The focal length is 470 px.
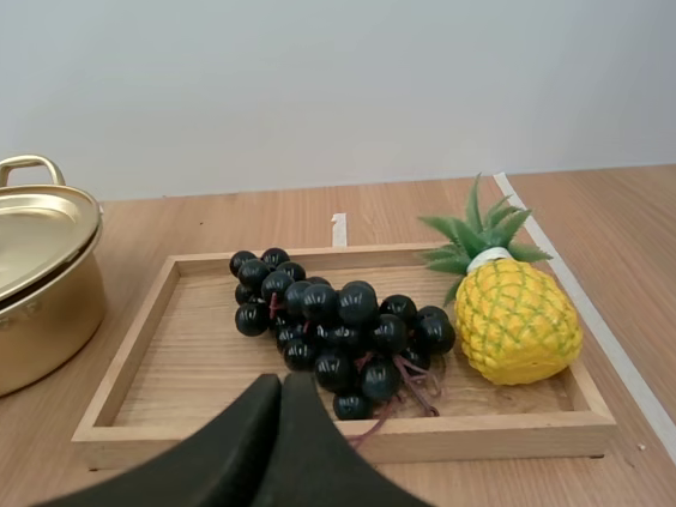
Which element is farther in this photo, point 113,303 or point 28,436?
point 113,303

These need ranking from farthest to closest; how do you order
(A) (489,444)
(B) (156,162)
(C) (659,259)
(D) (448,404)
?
1. (B) (156,162)
2. (C) (659,259)
3. (D) (448,404)
4. (A) (489,444)

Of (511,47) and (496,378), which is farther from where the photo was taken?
(511,47)

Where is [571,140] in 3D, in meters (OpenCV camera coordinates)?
(0.229, -0.111, 0.458)

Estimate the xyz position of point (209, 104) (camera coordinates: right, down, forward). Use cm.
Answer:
(-12.1, -13.9, 43.8)

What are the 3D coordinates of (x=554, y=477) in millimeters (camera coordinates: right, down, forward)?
(102, 106, 214)

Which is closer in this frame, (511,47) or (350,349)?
(350,349)

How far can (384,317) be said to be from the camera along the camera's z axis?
23.9 centimetres

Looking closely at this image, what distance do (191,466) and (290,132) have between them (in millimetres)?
417

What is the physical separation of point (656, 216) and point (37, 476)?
1.568 ft

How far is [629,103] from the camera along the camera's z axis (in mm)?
438

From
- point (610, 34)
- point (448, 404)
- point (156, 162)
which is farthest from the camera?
point (156, 162)

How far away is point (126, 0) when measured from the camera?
389 millimetres

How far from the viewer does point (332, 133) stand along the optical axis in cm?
45.4

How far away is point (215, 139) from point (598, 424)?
0.394 metres

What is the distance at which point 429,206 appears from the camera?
43.7cm

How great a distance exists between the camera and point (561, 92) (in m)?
0.432

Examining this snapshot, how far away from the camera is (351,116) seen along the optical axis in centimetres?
44.4

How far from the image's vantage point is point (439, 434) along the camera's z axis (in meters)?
0.215

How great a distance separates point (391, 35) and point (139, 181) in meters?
0.287

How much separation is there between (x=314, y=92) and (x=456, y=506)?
1.163ft

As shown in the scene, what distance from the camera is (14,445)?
252 mm

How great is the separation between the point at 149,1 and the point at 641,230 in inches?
17.66
